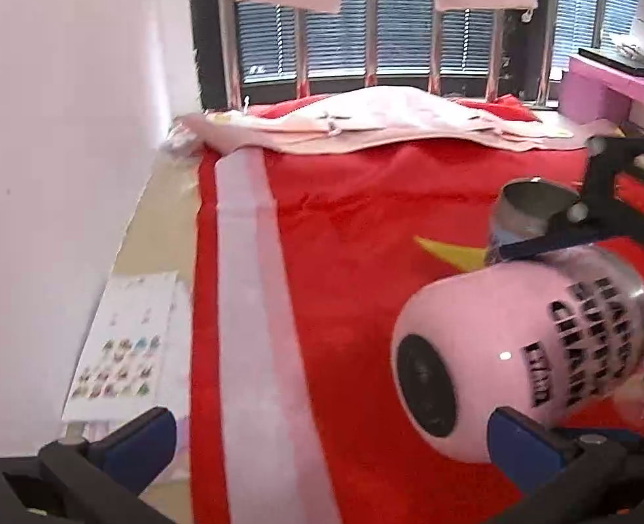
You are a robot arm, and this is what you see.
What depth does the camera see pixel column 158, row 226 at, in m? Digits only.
0.572

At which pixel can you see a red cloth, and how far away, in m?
column 336, row 261, 0.490 m

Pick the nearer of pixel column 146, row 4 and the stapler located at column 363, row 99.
Stapler not found.

